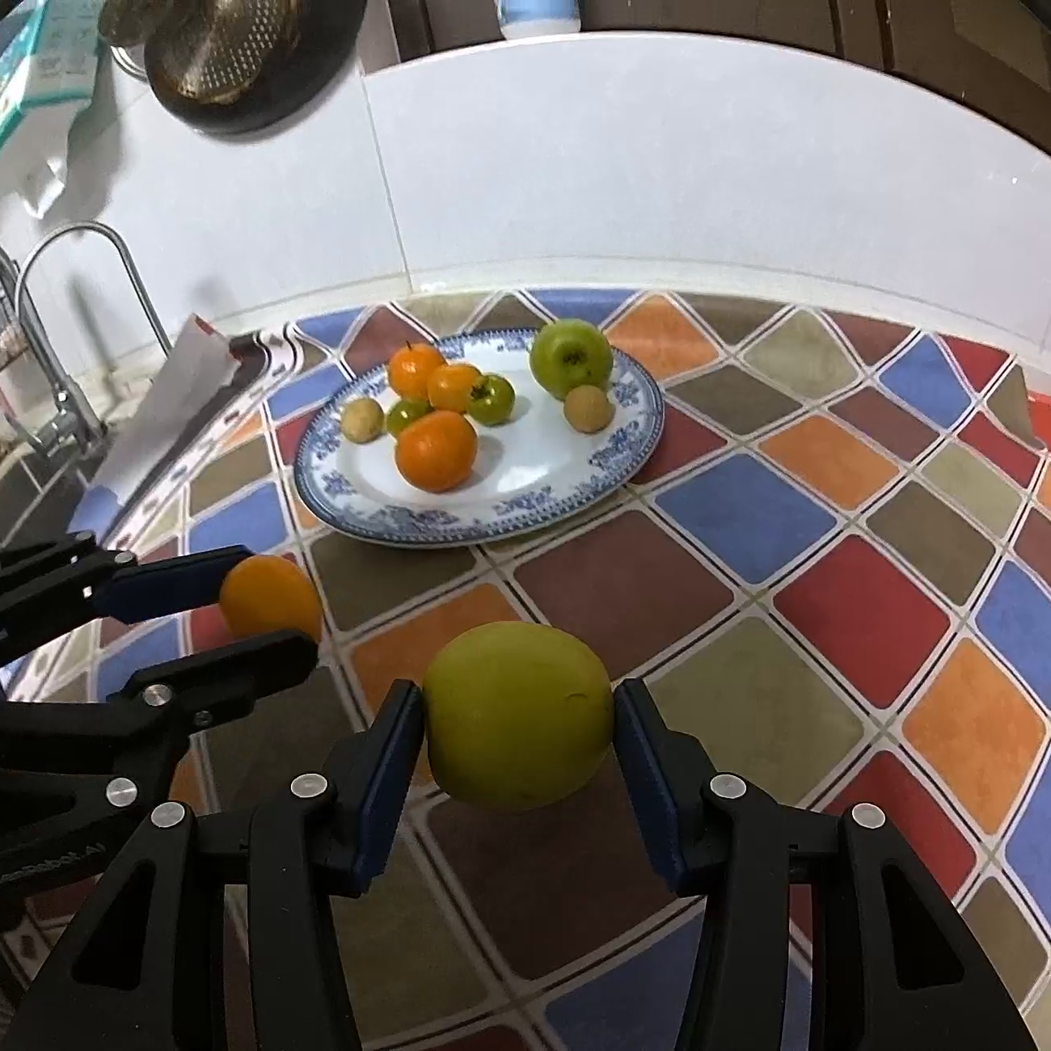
the blue-and-white plate vs the white bag farther:
The white bag
the yellow-green fruit width (real):
4.3 cm
distance the white bag seen at column 179, row 389 to the yellow-green fruit seen at column 517, row 715:
44.7 cm
the colourful chequered cloth distance to camera:
19.2 cm
the green apple depth from viewpoint:
26.5 cm
